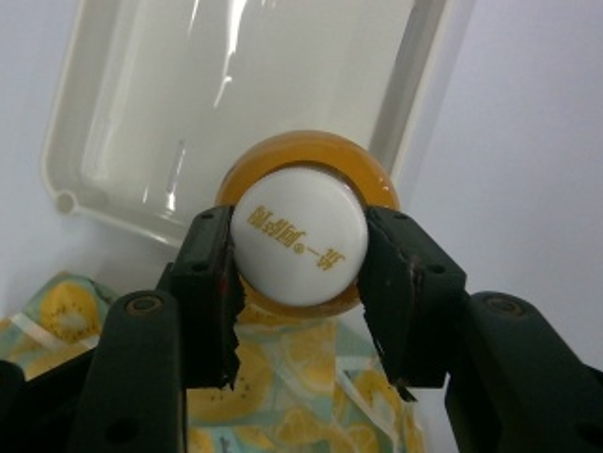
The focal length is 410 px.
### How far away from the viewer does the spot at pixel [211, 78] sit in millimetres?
approximately 262 mm

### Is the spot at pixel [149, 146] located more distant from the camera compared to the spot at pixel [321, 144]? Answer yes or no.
yes

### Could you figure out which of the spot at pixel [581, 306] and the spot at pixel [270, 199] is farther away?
the spot at pixel [581, 306]

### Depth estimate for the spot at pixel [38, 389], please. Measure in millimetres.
approximately 59 mm

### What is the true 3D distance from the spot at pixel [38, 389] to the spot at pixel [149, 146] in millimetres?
approximately 230 mm

